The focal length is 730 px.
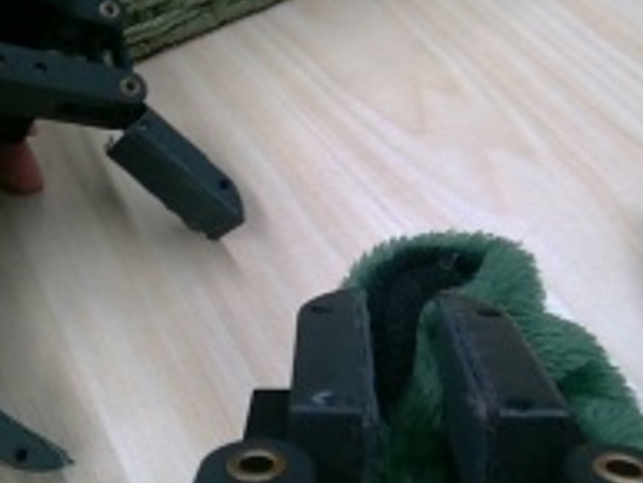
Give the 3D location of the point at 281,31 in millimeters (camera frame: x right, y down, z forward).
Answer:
(-15, -80, 285)

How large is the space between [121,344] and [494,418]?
0.153 metres

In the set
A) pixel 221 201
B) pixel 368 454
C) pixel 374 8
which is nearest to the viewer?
pixel 368 454

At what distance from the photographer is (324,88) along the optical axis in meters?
0.263

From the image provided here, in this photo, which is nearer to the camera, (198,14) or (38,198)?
(38,198)

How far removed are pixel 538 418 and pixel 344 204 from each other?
0.522 ft

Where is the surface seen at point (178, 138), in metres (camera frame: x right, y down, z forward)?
(-0.041, -0.029, 0.208)

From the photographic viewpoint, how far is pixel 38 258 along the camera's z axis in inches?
9.04

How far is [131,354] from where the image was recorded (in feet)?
0.670

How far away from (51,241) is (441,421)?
0.578ft

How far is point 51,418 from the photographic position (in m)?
0.195

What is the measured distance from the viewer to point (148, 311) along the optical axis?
213 millimetres

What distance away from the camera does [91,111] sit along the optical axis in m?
0.201

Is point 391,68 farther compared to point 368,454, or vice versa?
point 391,68

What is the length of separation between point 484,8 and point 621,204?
0.103 m

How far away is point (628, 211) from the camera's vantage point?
21.6 centimetres

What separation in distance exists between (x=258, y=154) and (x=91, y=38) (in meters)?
0.065

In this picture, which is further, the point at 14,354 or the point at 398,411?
the point at 14,354

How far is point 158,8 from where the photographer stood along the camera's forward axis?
0.269 metres

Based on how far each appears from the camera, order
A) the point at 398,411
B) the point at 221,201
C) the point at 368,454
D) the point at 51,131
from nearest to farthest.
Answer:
the point at 368,454, the point at 398,411, the point at 221,201, the point at 51,131

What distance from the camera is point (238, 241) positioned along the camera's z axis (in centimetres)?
22.5

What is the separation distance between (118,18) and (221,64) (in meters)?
0.075

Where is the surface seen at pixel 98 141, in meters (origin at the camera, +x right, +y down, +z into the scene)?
(-0.079, -0.035, 0.259)
